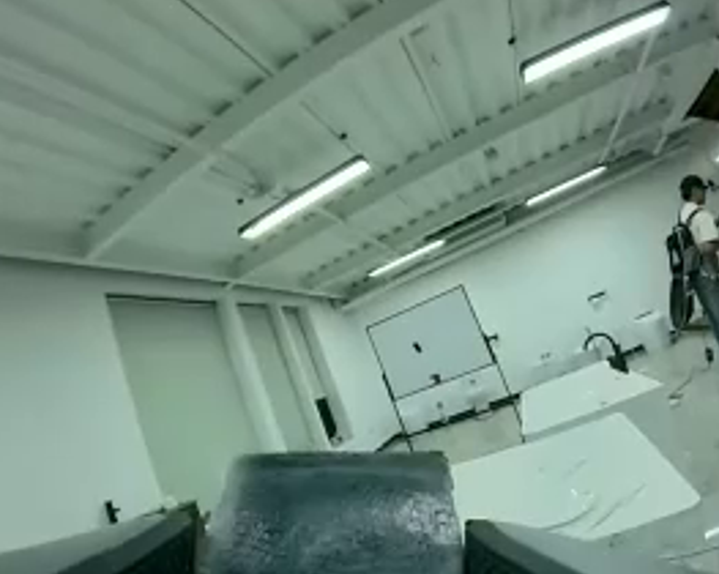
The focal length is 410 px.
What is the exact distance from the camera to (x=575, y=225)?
518.6 centimetres

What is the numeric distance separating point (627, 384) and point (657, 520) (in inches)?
76.98

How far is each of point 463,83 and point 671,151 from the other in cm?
379.6

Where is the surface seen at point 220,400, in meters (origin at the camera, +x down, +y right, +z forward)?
(1.176, -1.456, 4.056)

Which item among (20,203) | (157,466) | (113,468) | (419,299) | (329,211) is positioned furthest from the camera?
(419,299)

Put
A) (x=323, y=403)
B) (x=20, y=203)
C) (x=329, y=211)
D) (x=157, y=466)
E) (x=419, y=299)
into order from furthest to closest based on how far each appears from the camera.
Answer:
(x=419, y=299) > (x=323, y=403) > (x=329, y=211) > (x=157, y=466) > (x=20, y=203)

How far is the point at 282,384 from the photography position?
4913 millimetres

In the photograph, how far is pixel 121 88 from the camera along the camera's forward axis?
190.6 centimetres

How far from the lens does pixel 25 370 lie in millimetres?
2245

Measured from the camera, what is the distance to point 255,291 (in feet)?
16.676

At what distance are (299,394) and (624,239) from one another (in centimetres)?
466.9

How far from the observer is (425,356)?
4.470 metres

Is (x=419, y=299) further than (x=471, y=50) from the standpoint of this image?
Yes

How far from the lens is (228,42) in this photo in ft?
6.383

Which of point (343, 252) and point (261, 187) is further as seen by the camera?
point (343, 252)

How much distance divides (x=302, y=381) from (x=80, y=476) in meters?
2.948

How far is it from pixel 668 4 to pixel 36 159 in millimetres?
4134

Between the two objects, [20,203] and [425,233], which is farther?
[425,233]

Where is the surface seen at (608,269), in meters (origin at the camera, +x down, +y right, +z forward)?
(-0.273, 3.256, 5.011)

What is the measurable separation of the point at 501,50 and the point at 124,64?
2498 mm

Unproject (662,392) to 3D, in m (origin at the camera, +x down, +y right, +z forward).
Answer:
(0.503, 1.542, 1.798)

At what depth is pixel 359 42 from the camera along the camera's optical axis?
206.1cm

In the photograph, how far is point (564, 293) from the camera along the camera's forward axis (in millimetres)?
5193
